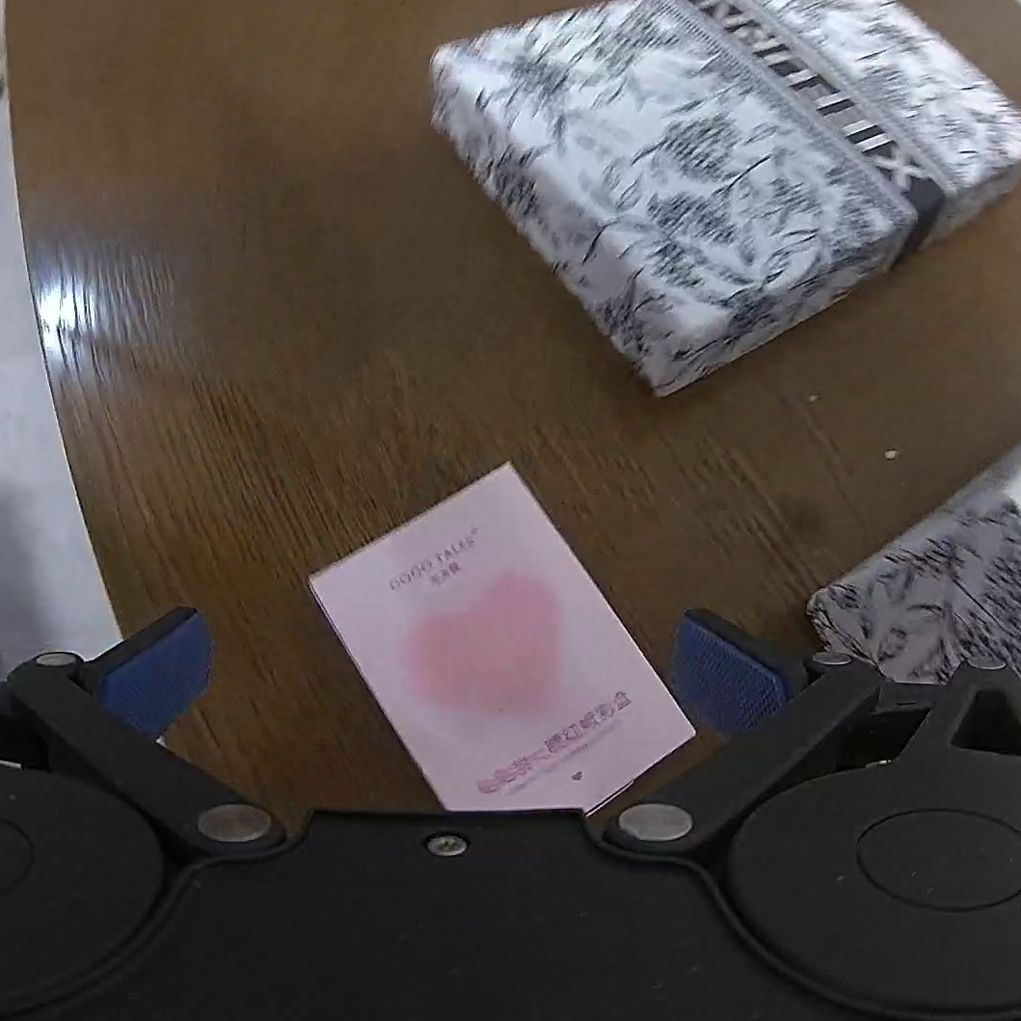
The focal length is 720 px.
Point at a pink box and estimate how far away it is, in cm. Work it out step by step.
Location: (502, 656)
Opposite edges: (394, 731), (602, 593)
Size in pixels = sqrt((602 - 394)**2 + (731 - 593)**2) = 250 px
Real size ~ 7.1 cm
Distance = focal length * real size / size in pixels = 720 * 7.1 / 250 = 20.4 cm
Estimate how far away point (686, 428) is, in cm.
22.6
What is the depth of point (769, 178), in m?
0.224
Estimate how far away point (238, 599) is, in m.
0.208
